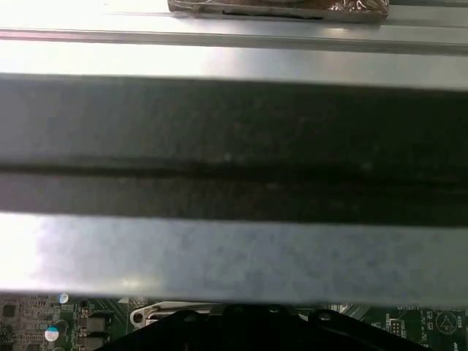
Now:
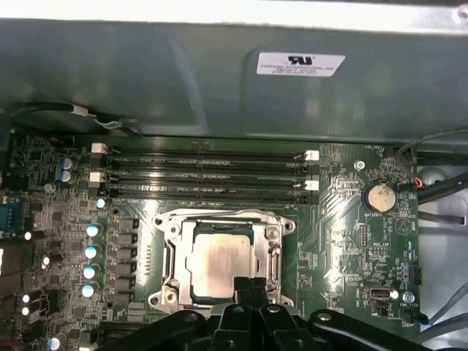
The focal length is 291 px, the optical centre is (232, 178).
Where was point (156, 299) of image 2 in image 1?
out of view
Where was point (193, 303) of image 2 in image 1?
out of view
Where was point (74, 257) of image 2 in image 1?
out of view
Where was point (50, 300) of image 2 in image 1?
out of view
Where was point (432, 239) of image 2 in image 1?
out of view
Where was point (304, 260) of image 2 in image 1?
out of view
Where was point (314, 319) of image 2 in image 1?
on the gripper
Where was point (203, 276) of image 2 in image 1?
out of view
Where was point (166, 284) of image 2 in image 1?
out of view
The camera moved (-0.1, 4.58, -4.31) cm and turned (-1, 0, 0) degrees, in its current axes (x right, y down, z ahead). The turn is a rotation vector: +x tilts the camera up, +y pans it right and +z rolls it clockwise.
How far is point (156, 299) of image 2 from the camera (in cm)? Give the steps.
Match in image 1: out of view, so can't triangulate
Depth: about 20.4 cm
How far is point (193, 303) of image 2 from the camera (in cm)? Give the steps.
Match in image 1: out of view, so can't triangulate
Depth: about 20.0 cm
